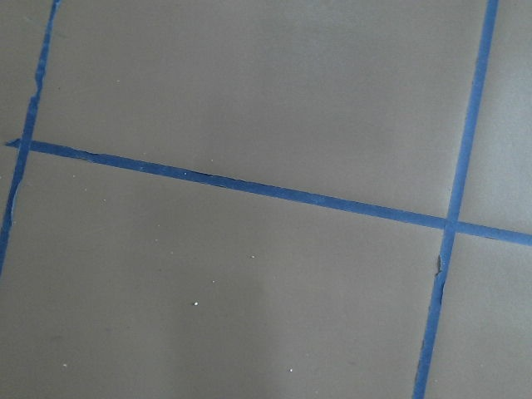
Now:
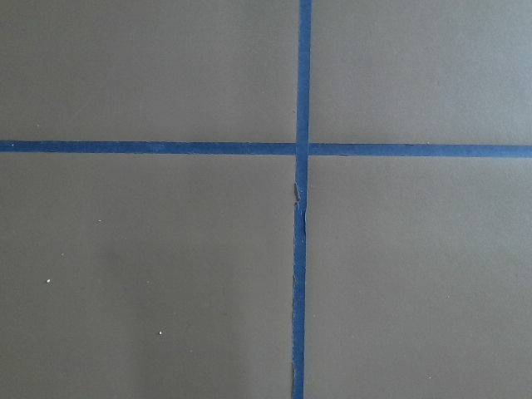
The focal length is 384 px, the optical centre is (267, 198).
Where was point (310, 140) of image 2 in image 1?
[459, 219]
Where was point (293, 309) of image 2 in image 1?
[418, 371]
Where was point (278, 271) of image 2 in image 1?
[410, 333]
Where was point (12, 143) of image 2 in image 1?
[185, 172]
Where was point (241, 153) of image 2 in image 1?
[394, 219]
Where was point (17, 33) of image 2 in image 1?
[207, 73]
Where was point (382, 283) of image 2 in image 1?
[504, 362]
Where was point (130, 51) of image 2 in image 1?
[308, 108]
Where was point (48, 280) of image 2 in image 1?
[196, 303]
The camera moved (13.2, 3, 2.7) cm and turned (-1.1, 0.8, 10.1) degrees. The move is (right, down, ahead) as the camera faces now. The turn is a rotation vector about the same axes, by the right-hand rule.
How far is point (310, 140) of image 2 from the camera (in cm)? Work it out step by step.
Same point in image 1: (459, 219)
Lens distortion: small
Without the rotation = (459, 219) rotated by (1.1, -0.8, -10.1) degrees = (452, 178)
Disparity in x = 452 - 310 = 142 px
Pixels from centre = 452 - 267 = 185 px
Depth = (focal length · move right - pixels from centre · move ahead) / disparity = (384 · 13.2 - 185 · 2.7) / 142 = (5068.8 - 499.5) / 142 = 4569.3 / 142 = 32.2 cm
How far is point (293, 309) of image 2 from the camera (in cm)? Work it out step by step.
Same point in image 1: (418, 371)
Lens distortion: small
Without the rotation = (418, 371) rotated by (1.1, -0.8, -10.1) degrees = (438, 333)
Disparity in x = 438 - 293 = 145 px
Pixels from centre = 438 - 267 = 171 px
Depth = (focal length · move right - pixels from centre · move ahead) / disparity = (384 · 13.2 - 171 · 2.7) / 145 = (5068.8 - 461.7) / 145 = 4607.1 / 145 = 31.8 cm
